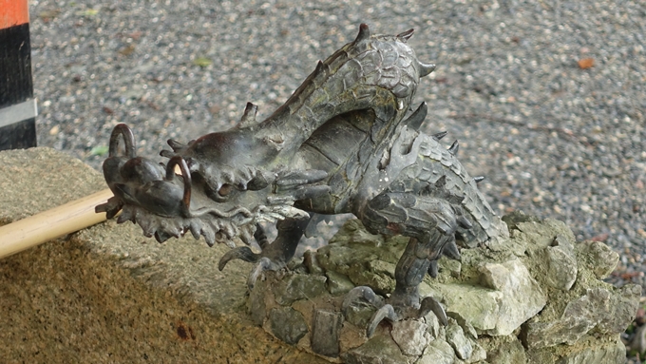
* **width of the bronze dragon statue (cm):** 45
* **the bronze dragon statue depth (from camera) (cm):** 148
